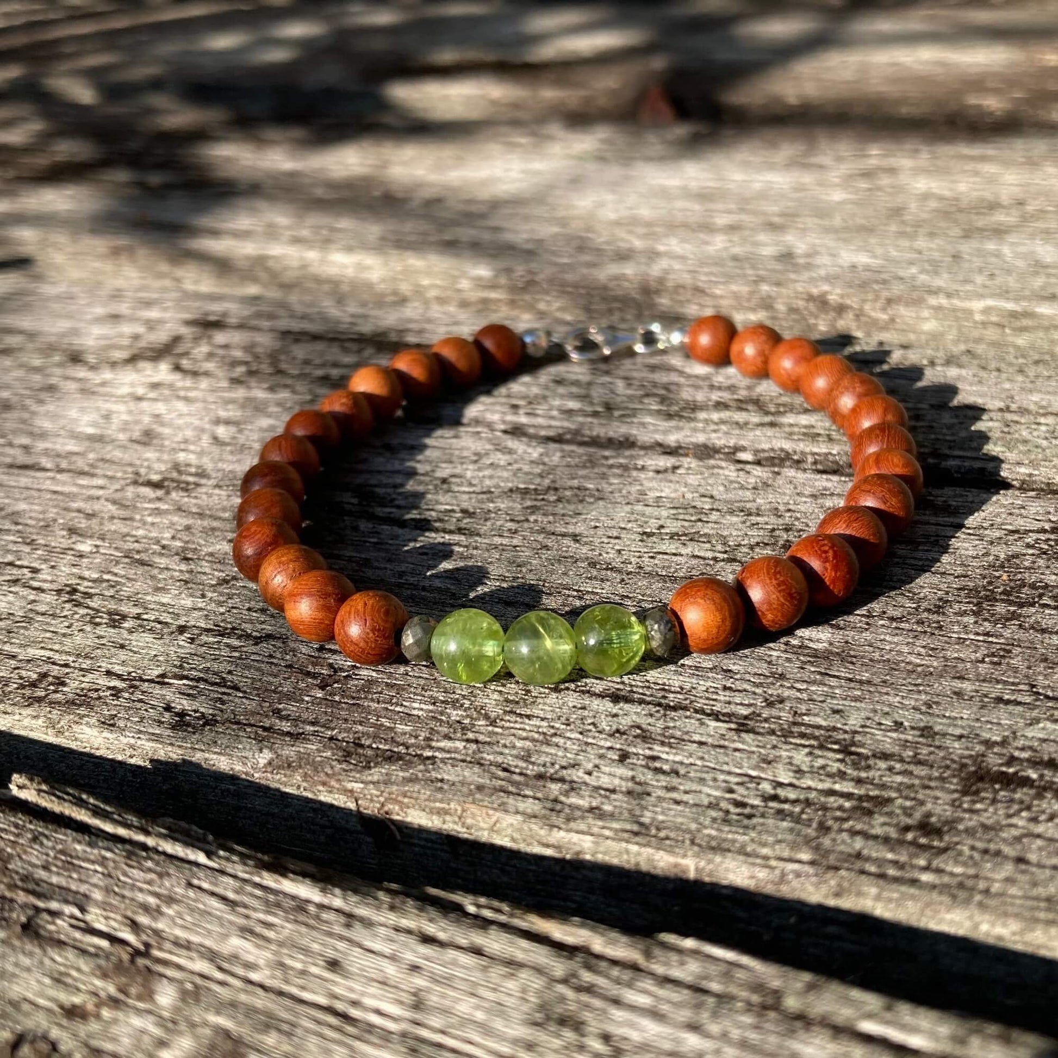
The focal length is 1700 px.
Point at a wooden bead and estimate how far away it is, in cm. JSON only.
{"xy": [708, 615], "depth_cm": 13.9}
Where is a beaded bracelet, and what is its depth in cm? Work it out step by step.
Pixel: (608, 622)
Opposite edges: (233, 548), (920, 479)
Apparent size = sqrt((920 - 233)**2 + (548 - 479)**2) = 690 px
Physical size ~ 6.0 cm
Depth = focal length * physical size / apparent size = 1700 * 6.0 / 690 = 14.8 cm
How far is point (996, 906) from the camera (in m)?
0.115
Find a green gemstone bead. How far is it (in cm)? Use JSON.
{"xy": [540, 647], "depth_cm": 13.8}
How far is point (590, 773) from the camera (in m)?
0.129
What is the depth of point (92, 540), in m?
0.159
